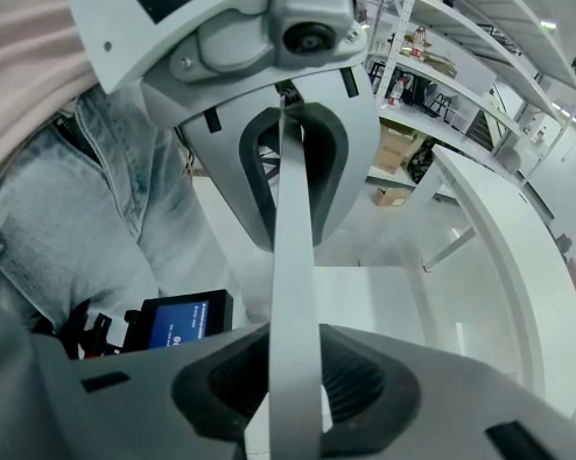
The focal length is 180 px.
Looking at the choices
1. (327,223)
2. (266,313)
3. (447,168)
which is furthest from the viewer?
(266,313)

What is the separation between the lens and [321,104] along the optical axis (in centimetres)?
7.3

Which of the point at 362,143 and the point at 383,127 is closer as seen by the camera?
the point at 362,143

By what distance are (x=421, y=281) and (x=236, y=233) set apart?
1.298m

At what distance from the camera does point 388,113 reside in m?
0.957

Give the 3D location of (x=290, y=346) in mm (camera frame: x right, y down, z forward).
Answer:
(1, 54, 72)

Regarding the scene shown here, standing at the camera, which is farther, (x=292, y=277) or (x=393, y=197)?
(x=393, y=197)

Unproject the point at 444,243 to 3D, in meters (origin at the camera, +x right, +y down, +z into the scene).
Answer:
(1.351, 0.110, 1.189)

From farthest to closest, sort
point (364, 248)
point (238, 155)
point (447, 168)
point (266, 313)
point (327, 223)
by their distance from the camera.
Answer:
point (364, 248) → point (266, 313) → point (447, 168) → point (327, 223) → point (238, 155)

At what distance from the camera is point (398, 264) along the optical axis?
1049mm

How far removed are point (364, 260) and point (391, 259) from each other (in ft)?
0.859

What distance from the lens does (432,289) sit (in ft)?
3.118

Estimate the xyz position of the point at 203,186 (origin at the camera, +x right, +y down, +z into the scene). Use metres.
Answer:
(-0.691, -0.355, 1.346)

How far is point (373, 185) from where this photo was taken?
1.518 meters

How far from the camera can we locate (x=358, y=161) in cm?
8.8

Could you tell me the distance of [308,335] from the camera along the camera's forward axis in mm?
74

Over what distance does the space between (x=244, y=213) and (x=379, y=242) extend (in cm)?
88.9

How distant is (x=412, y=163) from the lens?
1311 millimetres

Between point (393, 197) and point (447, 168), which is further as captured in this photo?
point (393, 197)

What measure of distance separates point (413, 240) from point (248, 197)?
4.861 ft

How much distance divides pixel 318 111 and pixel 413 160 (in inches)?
68.14

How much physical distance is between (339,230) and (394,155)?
787 millimetres

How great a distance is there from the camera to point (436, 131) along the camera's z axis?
3.212 feet
